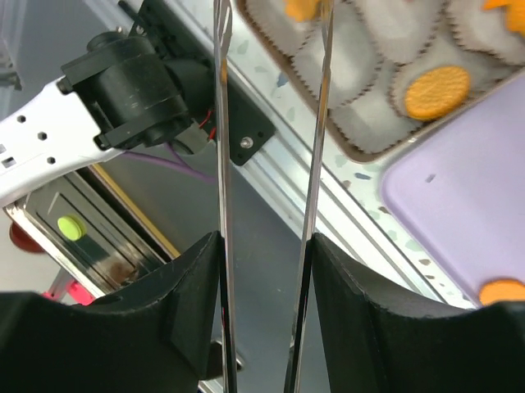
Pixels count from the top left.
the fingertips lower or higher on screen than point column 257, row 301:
Higher.
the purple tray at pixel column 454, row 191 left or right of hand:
Right.
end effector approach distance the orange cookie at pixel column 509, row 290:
51 mm.
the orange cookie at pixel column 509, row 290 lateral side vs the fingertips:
Right.
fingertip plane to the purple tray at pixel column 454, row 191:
118 mm.
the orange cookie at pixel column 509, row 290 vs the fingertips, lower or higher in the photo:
Lower.
